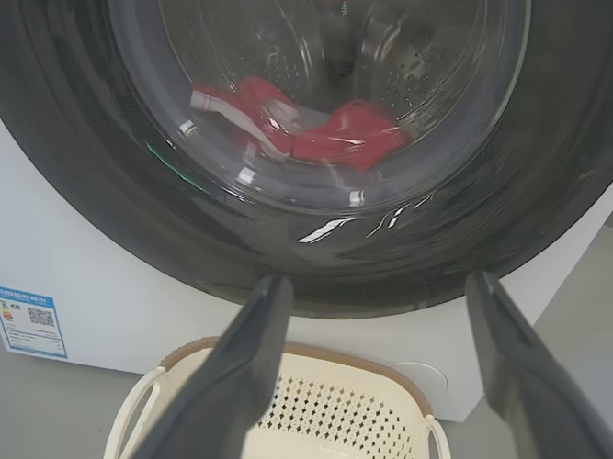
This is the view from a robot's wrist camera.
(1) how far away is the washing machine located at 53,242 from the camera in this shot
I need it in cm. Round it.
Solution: 47 cm
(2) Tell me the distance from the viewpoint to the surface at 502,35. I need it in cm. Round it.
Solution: 32 cm
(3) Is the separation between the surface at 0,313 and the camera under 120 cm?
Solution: Yes
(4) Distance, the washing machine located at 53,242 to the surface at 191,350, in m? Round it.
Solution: 0.17 m
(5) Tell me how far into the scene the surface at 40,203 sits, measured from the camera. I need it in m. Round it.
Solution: 0.44 m
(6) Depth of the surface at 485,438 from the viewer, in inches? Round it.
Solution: 24 in
